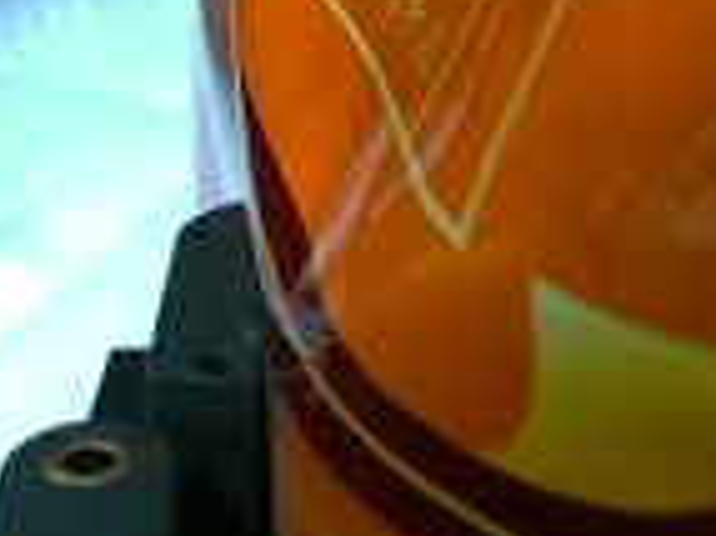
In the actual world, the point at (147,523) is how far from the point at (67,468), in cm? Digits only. 1.0
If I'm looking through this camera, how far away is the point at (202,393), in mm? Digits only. 85
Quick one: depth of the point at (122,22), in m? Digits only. 0.431
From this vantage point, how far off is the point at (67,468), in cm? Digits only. 7.8
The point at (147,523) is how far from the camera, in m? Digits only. 0.071
